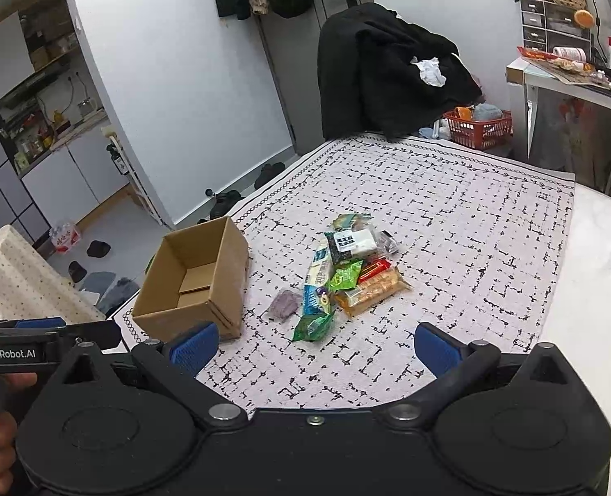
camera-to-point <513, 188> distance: 50.8 centimeters
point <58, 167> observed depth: 186.9 centimeters
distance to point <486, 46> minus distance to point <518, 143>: 11.4 centimeters
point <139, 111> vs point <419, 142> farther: point <139, 111>
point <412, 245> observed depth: 49.3 centimeters
